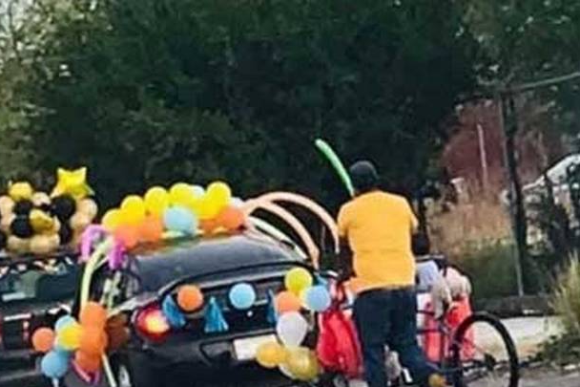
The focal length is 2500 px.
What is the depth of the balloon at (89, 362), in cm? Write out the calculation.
Edge pixels: (73, 361), (102, 361)
Physical size: about 21.1 cm
Apparent size = 102 - 73 = 29 px
Distance from the camera = focal length * physical size / apparent size = 2500 * 21.1 / 29 = 1819.0 cm
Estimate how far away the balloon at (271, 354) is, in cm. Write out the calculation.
Edge pixels: (255, 353), (286, 353)
Physical size: about 21.3 cm
Apparent size = 286 - 255 = 31 px
Distance from the camera = focal length * physical size / apparent size = 2500 * 21.3 / 31 = 1717.7 cm
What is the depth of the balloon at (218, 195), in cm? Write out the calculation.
Edge pixels: (217, 180), (217, 210)
Physical size: about 23.0 cm
Apparent size = 210 - 180 = 30 px
Distance from the camera = focal length * physical size / apparent size = 2500 * 23.0 / 30 = 1916.7 cm
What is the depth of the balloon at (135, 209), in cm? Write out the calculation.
Edge pixels: (133, 194), (133, 223)
Physical size: about 22.2 cm
Apparent size = 223 - 194 = 29 px
Distance from the camera = focal length * physical size / apparent size = 2500 * 22.2 / 29 = 1913.8 cm
